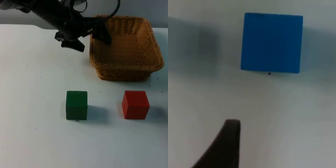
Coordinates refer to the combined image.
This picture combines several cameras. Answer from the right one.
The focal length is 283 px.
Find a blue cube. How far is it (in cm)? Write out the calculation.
Location: (272, 42)
Edge pixels: (242, 41), (301, 46)
Size in the image = sqrt((301 - 242)**2 + (46 - 41)**2) = 59 px
Actual size ~ 4.9 cm
Distance from the camera = focal length * actual size / size in the image = 283 * 4.9 / 59 = 23.5 cm
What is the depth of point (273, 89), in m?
0.29
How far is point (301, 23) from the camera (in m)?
0.24
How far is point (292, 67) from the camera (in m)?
0.24
